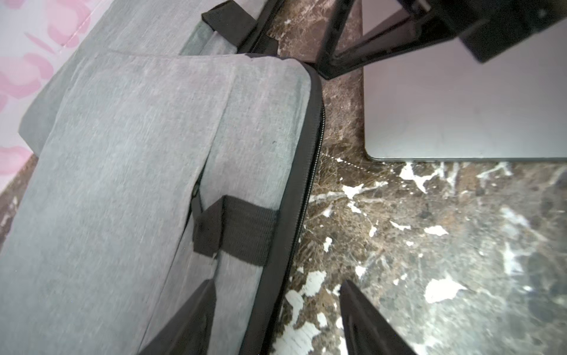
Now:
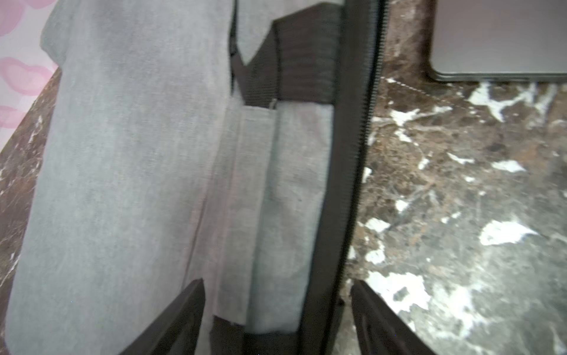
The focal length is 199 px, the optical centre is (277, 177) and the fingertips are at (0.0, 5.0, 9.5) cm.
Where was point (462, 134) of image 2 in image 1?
[398, 204]
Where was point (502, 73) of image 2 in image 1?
[418, 158]
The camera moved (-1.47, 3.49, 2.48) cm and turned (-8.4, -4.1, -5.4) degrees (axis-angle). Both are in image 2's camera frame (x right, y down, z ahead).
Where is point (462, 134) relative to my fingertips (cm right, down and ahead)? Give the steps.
In image 1: (398, 204)
Lens distortion: small, but non-square pixels can throw off triangulation
Depth ≈ 13.5 cm
Right of the camera ≈ 12.6 cm
Down from the camera ≈ -2.7 cm
From the fingertips = (right, down, depth) - fingertips = (12.6, -2.7, 13.5) - (0.0, 5.0, 9.5) = (12.6, -7.7, 4.0) cm
Would closing now pinch that exact spot? no
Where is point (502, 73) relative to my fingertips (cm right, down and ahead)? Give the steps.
In image 1: (418, 158)
Lens distortion: small
With the camera's turn undone = (418, 158) rotated by (8.4, 4.1, 5.4) degrees = (447, 141)
Disparity in y = 141 - 73 = 68 px
Pixels from centre = 141 - 177 = -36 px
Depth = (focal length * move down - pixels from centre * move ahead) / disparity = (199 * 3.49 - (-36) * 2.48) / 68 = (694.51 - (-89.28)) / 68 = 783.79 / 68 = 11.5 cm
Right of the camera ≈ 13.1 cm
Down from the camera ≈ -5.6 cm
From the fingertips = (right, down, depth) - fingertips = (13.1, -5.6, 11.5) - (0.0, 5.0, 9.5) = (13.1, -10.6, 2.0) cm
Would closing now pinch that exact spot? no
